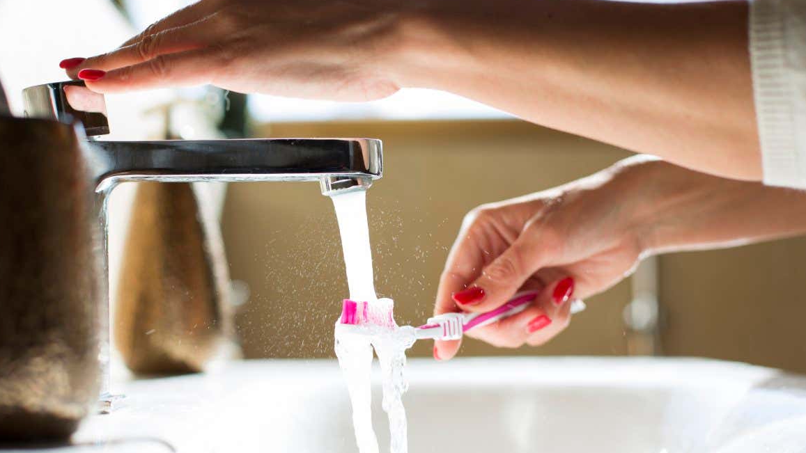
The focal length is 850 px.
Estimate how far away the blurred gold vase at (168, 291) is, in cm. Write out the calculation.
Edge pixels: (156, 182), (180, 375)
Actual span: about 14.3 cm
Span in the image = sqrt((180 - 156)^2 + (375 - 182)^2) = 194 px
Distance = focal length * actual span / span in the image = 850 * 14.3 / 194 = 62.7 cm
